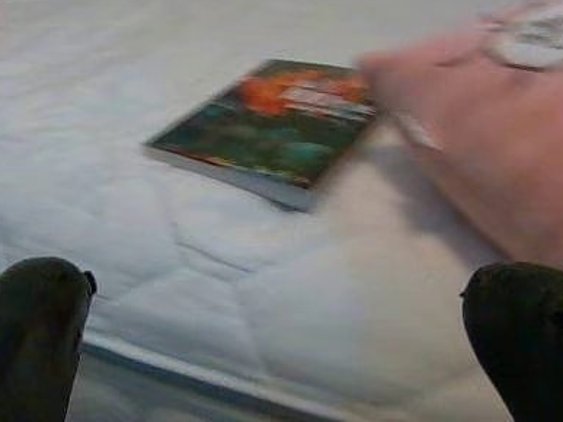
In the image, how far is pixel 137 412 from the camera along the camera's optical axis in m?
0.362

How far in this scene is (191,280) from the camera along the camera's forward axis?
348 millimetres

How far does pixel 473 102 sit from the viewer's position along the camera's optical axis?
12.61 inches

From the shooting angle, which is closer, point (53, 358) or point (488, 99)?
point (53, 358)

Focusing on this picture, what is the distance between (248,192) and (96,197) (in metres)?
0.101

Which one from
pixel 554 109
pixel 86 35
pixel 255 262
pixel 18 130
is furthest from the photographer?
pixel 86 35

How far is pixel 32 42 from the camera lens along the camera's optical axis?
2.004 feet

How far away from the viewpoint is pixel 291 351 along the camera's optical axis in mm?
330

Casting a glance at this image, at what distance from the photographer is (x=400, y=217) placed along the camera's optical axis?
0.375 metres

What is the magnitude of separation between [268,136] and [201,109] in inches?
2.86

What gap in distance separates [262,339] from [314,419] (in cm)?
5.3

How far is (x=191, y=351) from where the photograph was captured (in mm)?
336

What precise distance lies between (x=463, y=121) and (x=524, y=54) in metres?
0.045

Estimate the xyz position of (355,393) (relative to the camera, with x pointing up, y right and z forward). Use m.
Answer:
(-0.100, 0.040, 0.324)

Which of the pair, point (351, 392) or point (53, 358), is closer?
point (53, 358)

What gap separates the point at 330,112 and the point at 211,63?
0.566 ft

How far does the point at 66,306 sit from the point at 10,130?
410mm

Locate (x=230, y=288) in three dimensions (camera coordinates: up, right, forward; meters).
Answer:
(-0.046, -0.030, 0.344)

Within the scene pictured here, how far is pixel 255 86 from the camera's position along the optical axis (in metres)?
0.506

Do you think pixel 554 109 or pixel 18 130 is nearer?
pixel 554 109

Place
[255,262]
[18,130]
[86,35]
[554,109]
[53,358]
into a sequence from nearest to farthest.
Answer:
[53,358], [554,109], [255,262], [18,130], [86,35]

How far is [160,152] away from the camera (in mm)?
414

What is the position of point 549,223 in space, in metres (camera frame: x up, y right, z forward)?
(-0.006, 0.121, 0.277)
